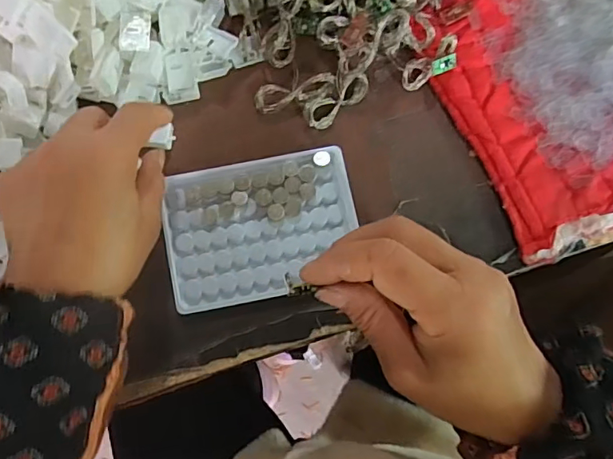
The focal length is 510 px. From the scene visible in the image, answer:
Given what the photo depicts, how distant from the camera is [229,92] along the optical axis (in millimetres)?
370

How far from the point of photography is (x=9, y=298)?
202mm

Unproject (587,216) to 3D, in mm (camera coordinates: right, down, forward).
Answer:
(191, -9, 373)

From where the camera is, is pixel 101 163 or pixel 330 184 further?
pixel 330 184

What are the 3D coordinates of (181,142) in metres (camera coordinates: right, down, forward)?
(-0.091, -0.063, 0.361)

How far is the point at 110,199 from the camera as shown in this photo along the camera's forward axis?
23.5 centimetres

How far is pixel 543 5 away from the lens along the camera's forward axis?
392 mm

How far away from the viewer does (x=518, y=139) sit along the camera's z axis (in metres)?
0.38

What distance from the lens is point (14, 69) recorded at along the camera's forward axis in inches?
12.08

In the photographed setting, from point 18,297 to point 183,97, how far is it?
0.20 m

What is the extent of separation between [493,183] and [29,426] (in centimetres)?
32.0

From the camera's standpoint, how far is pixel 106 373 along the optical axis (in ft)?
0.75

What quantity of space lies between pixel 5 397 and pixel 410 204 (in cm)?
27.3

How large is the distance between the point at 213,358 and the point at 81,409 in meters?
0.12

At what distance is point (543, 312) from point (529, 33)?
0.71m

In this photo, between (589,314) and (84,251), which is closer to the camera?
(84,251)

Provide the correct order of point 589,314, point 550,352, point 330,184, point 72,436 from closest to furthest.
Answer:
point 72,436 < point 550,352 < point 330,184 < point 589,314

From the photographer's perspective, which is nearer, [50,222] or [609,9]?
[50,222]

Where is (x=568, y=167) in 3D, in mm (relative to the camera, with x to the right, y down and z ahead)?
(180, -43, 375)

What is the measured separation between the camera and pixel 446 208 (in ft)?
1.22

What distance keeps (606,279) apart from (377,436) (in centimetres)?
58.2

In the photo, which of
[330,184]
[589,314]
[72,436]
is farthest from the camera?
[589,314]

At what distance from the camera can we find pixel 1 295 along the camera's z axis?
0.664 ft
